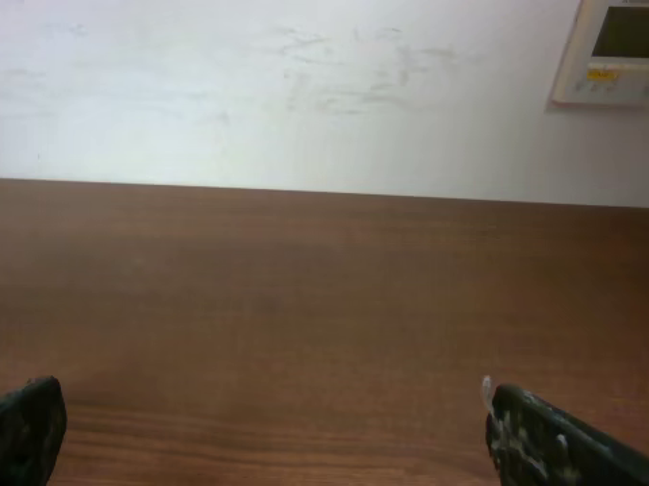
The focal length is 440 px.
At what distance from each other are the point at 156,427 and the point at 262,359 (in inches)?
3.61

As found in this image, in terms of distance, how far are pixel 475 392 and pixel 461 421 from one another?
0.106ft

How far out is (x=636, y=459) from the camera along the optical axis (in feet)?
0.218

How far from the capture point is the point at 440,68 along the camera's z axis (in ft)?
1.831

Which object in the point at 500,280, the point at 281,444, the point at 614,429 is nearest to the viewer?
the point at 281,444

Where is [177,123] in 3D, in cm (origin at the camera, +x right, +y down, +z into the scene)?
(-19.7, -16.1, 57.1)

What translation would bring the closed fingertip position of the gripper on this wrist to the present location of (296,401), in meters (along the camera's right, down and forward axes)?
(-0.010, 0.076, 0.211)

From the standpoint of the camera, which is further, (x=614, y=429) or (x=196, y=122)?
(x=196, y=122)

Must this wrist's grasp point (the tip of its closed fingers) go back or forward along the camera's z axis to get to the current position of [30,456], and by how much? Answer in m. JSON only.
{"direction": "back", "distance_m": 0.018}

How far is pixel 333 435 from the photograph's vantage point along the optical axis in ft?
0.935

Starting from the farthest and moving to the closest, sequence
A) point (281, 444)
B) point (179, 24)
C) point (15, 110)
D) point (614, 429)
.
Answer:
point (15, 110) > point (179, 24) > point (614, 429) > point (281, 444)

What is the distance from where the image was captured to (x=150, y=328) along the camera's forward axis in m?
0.351

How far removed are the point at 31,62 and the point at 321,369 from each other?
1.723 ft

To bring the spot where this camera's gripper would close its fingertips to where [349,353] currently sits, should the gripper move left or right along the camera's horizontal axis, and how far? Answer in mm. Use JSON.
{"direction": "right", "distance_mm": 29}

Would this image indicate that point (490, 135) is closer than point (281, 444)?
No

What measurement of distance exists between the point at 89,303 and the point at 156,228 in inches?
5.76

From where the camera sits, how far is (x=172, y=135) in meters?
0.578

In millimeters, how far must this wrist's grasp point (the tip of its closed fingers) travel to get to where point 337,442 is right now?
208

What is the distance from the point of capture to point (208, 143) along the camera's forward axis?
58.7 cm

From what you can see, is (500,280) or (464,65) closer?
(500,280)

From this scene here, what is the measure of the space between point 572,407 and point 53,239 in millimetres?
507

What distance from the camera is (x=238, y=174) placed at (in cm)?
61.3

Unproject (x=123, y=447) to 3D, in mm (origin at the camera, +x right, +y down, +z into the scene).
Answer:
(-124, 127, 258)

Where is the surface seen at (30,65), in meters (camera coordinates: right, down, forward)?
(-0.375, -0.227, 0.520)

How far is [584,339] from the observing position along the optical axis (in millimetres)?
399

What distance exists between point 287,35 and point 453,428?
45.6 centimetres

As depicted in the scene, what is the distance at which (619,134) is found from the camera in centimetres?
61.7
